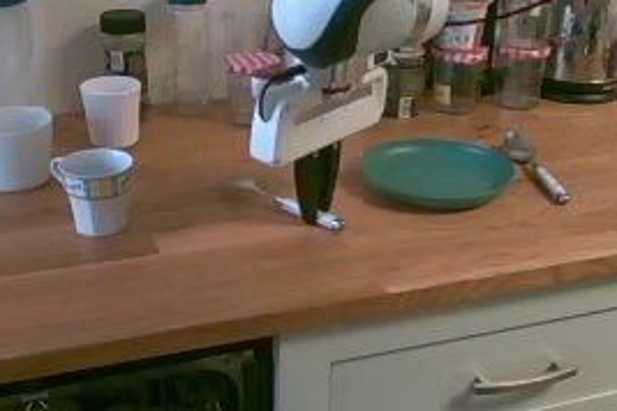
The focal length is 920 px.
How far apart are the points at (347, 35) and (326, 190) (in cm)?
28.3
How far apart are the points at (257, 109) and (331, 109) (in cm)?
10.4
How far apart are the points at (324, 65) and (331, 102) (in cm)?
17.1
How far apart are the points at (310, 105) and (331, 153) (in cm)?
8.8
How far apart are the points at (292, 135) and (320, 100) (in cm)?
5.1
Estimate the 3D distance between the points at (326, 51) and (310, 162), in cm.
21.7
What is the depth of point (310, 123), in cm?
95.6
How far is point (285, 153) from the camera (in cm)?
93.8
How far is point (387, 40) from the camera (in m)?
0.825
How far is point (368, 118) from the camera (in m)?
1.038
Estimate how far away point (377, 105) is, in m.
1.043
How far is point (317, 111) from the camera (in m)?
0.964
